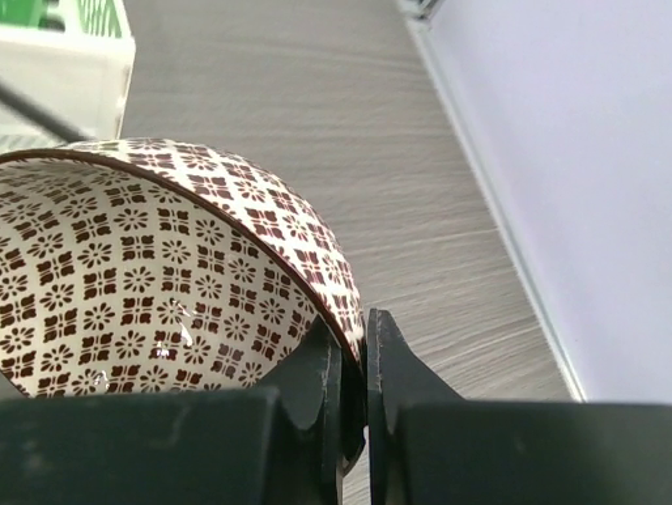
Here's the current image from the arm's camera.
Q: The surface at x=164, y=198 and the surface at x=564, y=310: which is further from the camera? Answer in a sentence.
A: Of the surface at x=164, y=198 and the surface at x=564, y=310, the one sitting further away is the surface at x=564, y=310.
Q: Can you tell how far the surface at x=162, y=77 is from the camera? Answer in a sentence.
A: The surface at x=162, y=77 has a depth from the camera of 34.4 cm.
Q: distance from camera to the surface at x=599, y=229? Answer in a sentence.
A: The camera sees the surface at x=599, y=229 at a depth of 44.6 cm.
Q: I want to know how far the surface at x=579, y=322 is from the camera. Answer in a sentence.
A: The surface at x=579, y=322 is at a depth of 46.9 cm.
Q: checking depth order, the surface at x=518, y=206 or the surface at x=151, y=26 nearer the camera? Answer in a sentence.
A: Of the surface at x=518, y=206 and the surface at x=151, y=26, the one in front from the camera's view is the surface at x=151, y=26.
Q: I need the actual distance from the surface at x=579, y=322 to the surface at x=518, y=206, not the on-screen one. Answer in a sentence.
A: Measured in 3D, the distance from the surface at x=579, y=322 to the surface at x=518, y=206 is 13.1 cm.
